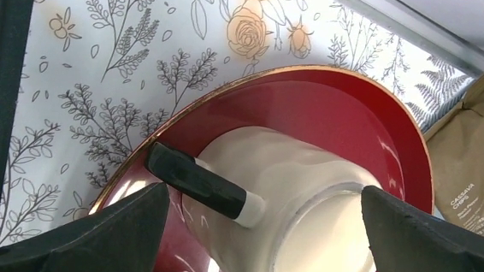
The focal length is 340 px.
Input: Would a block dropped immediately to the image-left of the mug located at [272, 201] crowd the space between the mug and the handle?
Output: yes
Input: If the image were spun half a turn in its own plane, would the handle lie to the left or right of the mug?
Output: right
